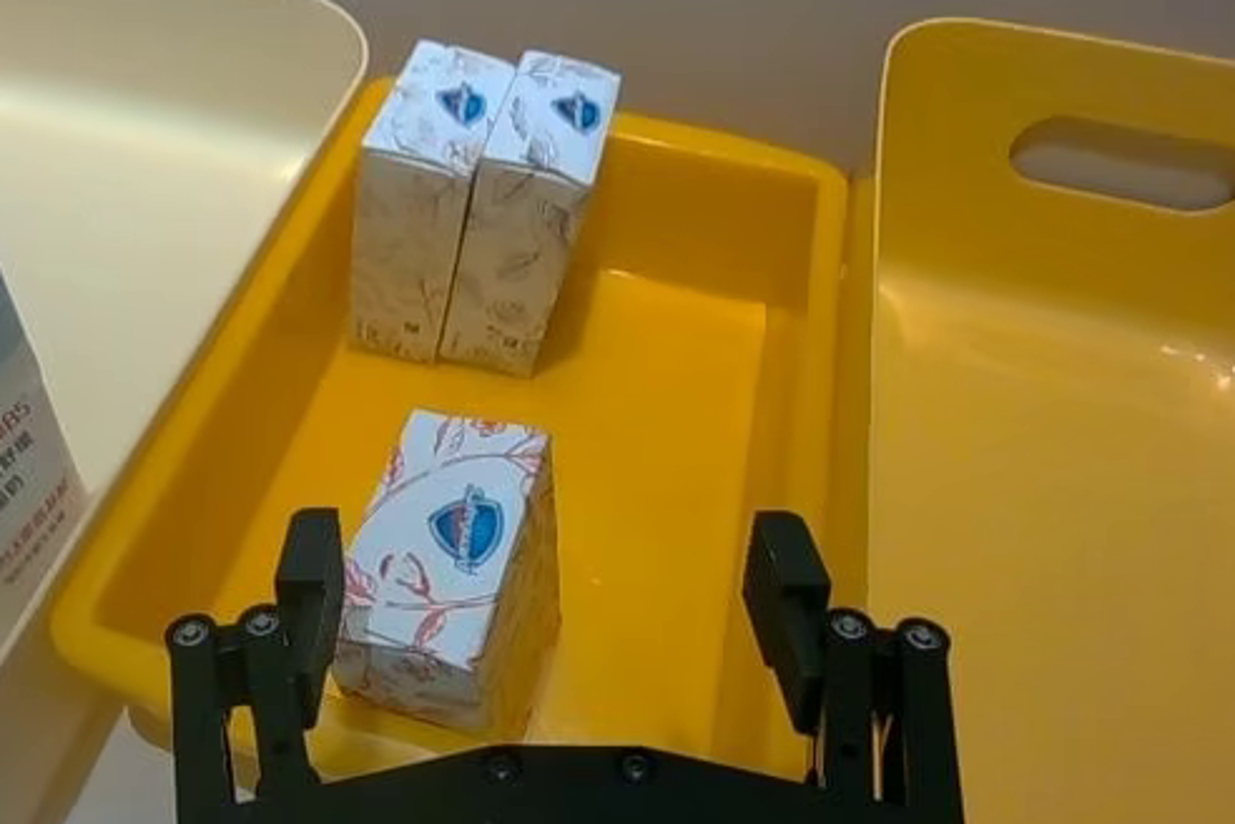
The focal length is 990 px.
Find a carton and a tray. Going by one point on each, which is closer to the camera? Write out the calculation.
Carton: pixel (450, 619), depth ≈ 20.1 cm
Tray: pixel (678, 388), depth ≈ 37.4 cm
Compare the depths: 20.1 < 37.4
Closer: carton
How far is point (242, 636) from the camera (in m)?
0.145
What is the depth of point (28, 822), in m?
0.262
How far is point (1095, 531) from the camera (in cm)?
34.6
